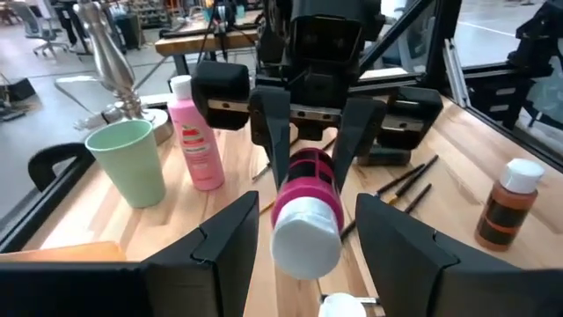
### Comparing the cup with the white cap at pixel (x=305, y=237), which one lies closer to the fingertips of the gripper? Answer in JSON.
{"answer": "white cap"}

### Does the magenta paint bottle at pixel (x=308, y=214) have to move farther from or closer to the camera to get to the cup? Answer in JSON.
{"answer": "farther"}

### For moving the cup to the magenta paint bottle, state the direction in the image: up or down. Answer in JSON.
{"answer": "down"}

